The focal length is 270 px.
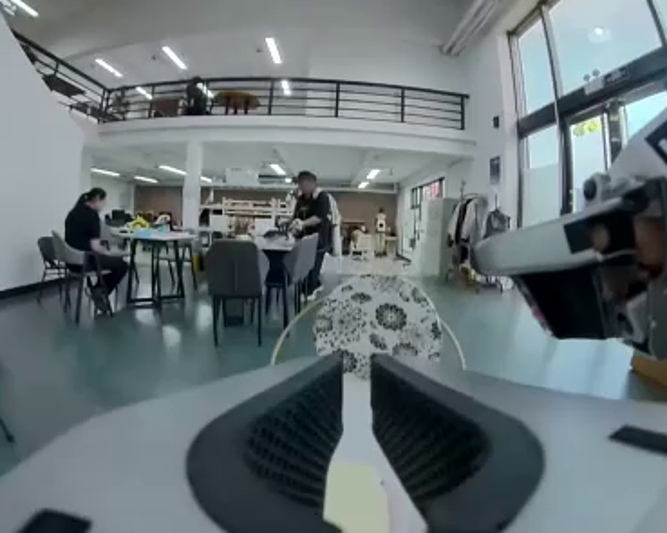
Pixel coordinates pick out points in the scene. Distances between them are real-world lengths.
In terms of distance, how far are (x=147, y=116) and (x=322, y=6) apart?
4.045 metres

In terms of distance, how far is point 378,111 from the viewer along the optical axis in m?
4.384

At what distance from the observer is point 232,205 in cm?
479.8

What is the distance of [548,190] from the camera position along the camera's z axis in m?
3.045

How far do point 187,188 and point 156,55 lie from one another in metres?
3.484

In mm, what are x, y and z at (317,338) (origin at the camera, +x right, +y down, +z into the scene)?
(-52, 231, 868)

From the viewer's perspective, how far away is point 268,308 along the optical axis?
8.731ft

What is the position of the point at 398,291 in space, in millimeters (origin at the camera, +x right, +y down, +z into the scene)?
(207, 84, 864)

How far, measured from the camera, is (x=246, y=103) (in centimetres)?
448.6

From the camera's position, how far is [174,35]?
12.331ft

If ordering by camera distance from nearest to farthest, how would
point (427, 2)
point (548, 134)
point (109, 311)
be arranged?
point (109, 311) < point (548, 134) < point (427, 2)

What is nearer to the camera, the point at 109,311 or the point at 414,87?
the point at 109,311

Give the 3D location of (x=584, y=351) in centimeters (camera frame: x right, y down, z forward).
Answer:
(203.4, 78.0, 173.4)

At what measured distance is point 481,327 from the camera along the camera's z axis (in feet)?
8.069

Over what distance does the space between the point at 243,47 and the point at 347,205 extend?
4433 millimetres

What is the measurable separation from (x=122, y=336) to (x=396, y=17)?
6.222 metres

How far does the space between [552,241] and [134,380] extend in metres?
1.977

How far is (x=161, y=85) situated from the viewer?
423.2 cm

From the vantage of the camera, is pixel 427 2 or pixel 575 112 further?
pixel 427 2

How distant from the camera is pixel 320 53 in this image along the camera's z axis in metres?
4.115

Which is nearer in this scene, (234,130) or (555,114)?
(555,114)

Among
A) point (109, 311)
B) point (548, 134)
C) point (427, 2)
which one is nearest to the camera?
point (109, 311)

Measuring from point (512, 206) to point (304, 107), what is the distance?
153.73 inches
